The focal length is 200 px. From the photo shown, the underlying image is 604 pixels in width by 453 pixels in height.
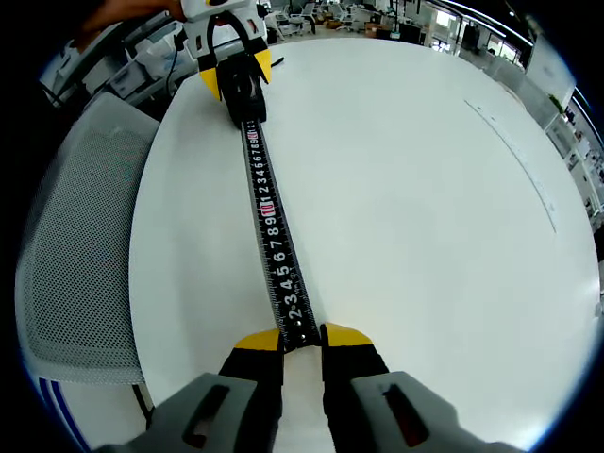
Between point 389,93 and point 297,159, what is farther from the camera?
point 389,93

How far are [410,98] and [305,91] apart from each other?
0.161m

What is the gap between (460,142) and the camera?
0.182 m

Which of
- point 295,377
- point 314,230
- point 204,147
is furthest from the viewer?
point 204,147

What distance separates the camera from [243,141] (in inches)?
7.57

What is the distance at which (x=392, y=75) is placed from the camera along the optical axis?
25.5cm

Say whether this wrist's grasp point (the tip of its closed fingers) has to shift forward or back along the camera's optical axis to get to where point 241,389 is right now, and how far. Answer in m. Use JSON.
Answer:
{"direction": "back", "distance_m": 0.077}

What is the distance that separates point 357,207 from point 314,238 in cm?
4.4

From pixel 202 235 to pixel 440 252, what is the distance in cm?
20.6

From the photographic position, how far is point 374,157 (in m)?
0.178

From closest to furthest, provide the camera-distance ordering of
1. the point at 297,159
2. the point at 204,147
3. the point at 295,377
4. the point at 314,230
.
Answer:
the point at 295,377 → the point at 314,230 → the point at 297,159 → the point at 204,147

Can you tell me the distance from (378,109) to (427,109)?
3.46 inches

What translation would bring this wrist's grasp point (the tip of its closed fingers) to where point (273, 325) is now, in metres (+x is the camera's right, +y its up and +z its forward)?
(-0.027, -0.003, 0.005)

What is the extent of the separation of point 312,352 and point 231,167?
7.29 inches

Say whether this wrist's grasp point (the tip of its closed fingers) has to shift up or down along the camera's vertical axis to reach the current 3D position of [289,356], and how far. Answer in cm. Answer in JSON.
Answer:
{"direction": "down", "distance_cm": 2.4}

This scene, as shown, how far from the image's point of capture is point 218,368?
0.119 metres

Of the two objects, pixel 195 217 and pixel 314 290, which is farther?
pixel 195 217

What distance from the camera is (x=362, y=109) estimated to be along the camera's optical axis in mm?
210

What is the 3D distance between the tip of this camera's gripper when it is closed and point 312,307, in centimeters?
1.3

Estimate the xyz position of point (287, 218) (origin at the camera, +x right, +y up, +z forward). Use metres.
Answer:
(-0.014, 0.012, 0.161)

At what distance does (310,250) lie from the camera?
0.490 ft

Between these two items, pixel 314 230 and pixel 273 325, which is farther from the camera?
pixel 314 230

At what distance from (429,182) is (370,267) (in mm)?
107

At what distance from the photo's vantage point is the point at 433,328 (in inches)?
4.56

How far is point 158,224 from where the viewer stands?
17.5cm

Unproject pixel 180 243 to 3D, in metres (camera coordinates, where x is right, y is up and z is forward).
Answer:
(-0.118, -0.010, 0.163)

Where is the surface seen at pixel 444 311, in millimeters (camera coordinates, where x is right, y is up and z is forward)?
(108, -61, 119)
